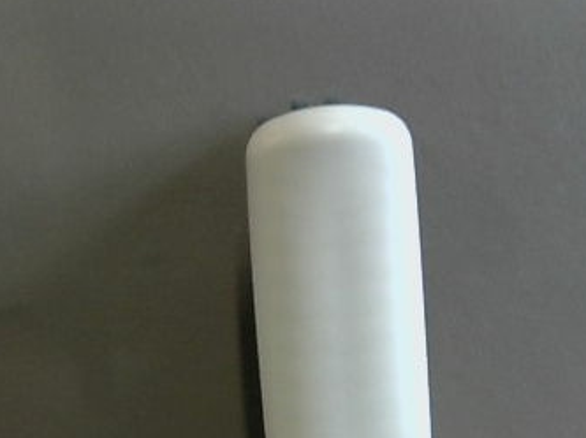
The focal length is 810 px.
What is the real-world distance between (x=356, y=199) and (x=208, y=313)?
7.8 cm

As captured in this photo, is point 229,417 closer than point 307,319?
No

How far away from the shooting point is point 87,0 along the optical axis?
245 mm

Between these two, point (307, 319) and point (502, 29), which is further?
point (502, 29)

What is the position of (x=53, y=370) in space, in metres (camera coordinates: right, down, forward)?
(-0.075, 0.047, 0.250)

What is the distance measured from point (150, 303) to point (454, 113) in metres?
0.11

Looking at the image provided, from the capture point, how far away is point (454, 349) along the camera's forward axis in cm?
25.1

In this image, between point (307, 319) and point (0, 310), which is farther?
point (0, 310)

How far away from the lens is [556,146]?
9.82 inches

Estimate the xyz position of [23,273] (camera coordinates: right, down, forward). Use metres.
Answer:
(-0.084, 0.017, 0.248)

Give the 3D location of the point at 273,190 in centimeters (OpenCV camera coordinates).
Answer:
(-0.5, -0.7, 19.4)

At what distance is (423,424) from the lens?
0.662 ft

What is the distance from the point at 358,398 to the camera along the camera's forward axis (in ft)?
0.63

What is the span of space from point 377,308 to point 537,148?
0.286ft

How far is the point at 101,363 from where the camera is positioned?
250mm

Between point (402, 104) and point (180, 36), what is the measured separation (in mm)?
69

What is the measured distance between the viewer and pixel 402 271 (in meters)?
0.20

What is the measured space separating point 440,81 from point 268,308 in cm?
9.3

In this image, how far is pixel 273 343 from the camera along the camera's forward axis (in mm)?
199

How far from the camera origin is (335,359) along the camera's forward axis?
193 mm
